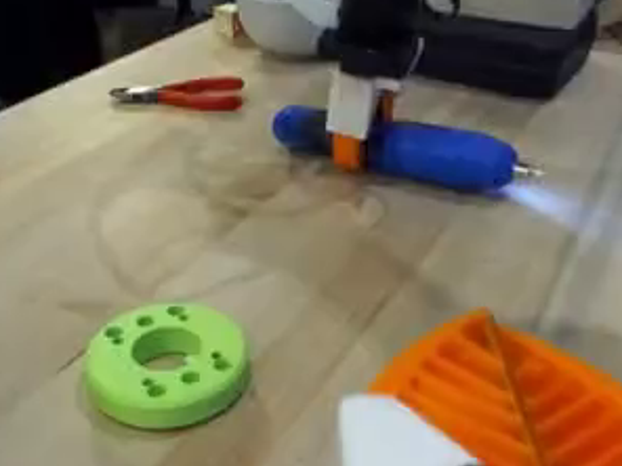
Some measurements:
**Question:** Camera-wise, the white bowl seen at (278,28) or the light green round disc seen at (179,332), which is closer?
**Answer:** The light green round disc is the nearer one.

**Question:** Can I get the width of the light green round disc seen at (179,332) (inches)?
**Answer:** 3 in

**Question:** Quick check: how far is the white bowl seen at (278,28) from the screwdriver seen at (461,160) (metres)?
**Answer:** Just about 0.34 m.

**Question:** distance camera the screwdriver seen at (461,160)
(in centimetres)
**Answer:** 59 cm, roughly.

